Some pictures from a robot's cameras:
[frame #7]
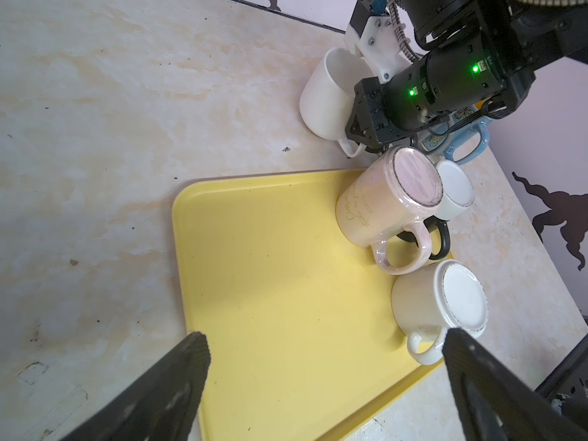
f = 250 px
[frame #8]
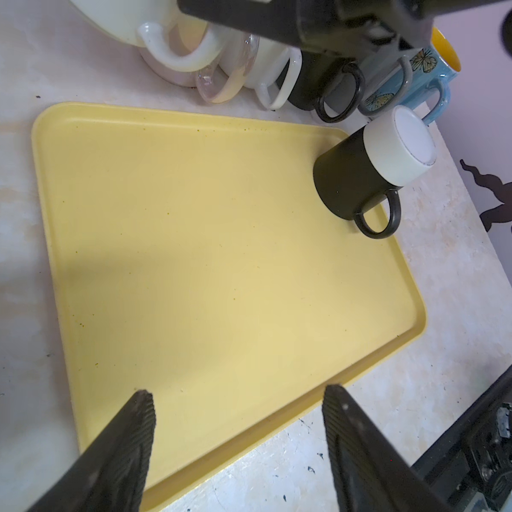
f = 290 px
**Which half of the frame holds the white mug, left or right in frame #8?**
left

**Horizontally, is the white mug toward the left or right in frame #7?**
right

